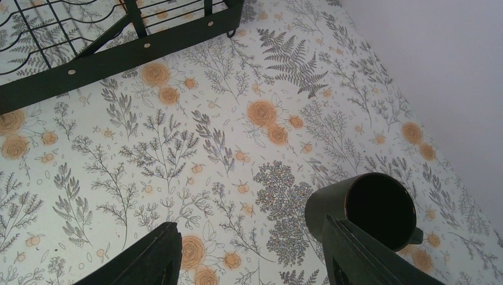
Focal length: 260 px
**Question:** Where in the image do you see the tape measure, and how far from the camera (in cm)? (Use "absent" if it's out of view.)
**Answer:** absent

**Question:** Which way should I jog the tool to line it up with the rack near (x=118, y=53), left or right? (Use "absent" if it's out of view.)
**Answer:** left

